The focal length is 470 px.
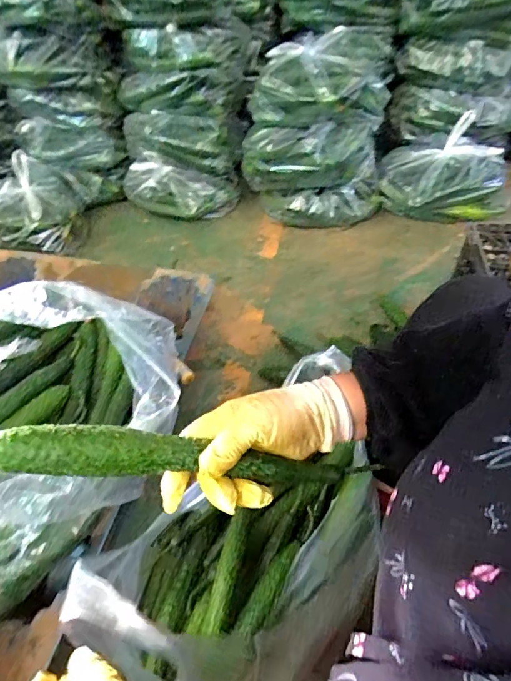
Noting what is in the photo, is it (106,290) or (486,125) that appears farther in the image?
(486,125)

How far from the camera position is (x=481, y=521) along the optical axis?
0.691ft

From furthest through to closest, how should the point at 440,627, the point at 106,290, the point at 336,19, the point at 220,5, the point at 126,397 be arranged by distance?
1. the point at 336,19
2. the point at 220,5
3. the point at 106,290
4. the point at 126,397
5. the point at 440,627

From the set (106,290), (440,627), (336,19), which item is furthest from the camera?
(336,19)

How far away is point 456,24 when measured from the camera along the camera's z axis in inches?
50.80

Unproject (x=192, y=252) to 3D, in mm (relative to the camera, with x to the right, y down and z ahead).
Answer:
(-186, -262, 1385)

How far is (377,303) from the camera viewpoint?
3.873 feet

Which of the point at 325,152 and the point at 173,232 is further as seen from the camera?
the point at 173,232

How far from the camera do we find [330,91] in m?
1.16

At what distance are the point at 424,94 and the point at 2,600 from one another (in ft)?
5.19

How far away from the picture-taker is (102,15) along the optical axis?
1333mm

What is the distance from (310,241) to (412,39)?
2.124 ft

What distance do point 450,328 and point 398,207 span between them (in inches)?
42.76

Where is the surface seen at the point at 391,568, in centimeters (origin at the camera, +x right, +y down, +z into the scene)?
(7.3, 12.2, 25.0)

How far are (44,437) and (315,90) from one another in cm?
113.1

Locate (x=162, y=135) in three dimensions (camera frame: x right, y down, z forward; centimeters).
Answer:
(-27.0, -59.2, 135.2)

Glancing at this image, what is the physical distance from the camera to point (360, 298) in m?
1.22

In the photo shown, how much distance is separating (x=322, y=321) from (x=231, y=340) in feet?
0.76

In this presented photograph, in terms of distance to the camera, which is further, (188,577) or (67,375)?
(67,375)

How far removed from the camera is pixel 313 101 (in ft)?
3.89

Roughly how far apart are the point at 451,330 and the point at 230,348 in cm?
77.4

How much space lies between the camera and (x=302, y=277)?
1.29 m

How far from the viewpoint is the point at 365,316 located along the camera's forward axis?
1.17 metres
